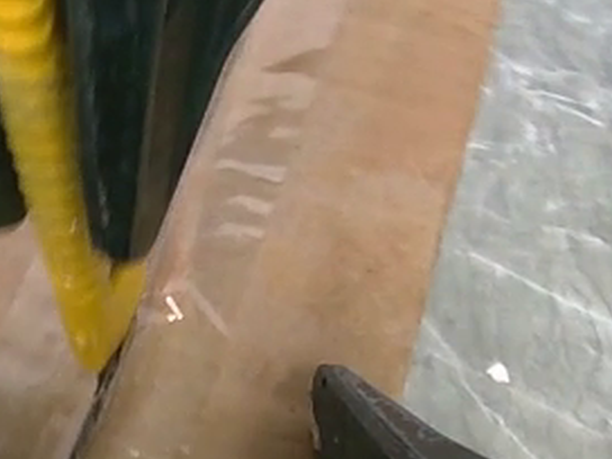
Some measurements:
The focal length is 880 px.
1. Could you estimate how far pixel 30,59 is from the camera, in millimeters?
93
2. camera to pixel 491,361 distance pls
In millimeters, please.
402
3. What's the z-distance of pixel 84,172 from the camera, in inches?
4
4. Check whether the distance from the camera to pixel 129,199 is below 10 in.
yes
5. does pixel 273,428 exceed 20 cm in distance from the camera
no
